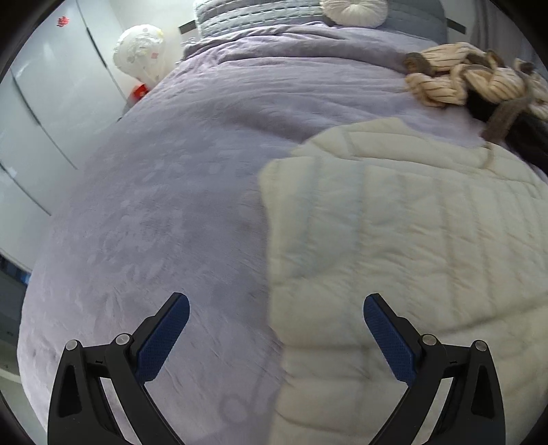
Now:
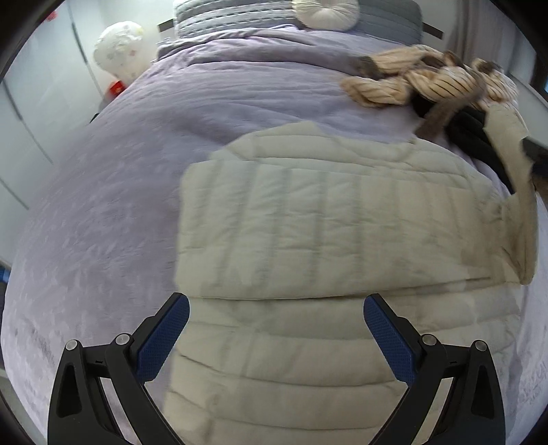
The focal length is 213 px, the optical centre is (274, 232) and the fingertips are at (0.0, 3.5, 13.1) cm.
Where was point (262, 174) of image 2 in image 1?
[376, 178]
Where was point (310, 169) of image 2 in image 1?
[415, 174]
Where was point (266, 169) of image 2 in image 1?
[376, 171]
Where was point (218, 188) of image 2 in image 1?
[326, 193]
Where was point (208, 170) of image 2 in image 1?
[305, 169]
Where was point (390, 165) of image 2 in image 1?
[478, 172]
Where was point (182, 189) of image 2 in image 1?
[266, 193]
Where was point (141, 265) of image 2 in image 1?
[208, 298]
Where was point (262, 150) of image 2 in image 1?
[358, 148]
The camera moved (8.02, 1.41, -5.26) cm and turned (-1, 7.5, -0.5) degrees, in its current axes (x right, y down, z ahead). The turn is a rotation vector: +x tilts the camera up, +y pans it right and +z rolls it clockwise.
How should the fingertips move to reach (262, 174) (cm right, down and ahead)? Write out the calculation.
Match in image 1: (376, 178)
Lens distortion: too large to triangulate
Depth by eye ≈ 23.2 cm
Right of the camera ≈ -1.4 cm
Down from the camera ≈ -6.6 cm
Offset = (right, down, depth) - fingertips = (-1.4, -6.6, 23.2) - (0.0, 3.5, 13.1) = (-1.4, -10.1, 10.1) cm
Is that point where the fingertips would close? no
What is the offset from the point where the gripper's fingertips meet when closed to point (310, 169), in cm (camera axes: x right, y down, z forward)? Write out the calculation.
Match in image 1: (415, 174)
Lens distortion: too large to triangulate
Depth by eye ≈ 23.7 cm
Right of the camera ≈ 4.2 cm
Down from the camera ≈ -7.3 cm
Offset = (right, down, depth) - fingertips = (4.2, -7.3, 23.7) - (0.0, 3.5, 13.1) = (4.2, -10.8, 10.6) cm
Is that point where the fingertips would close? no
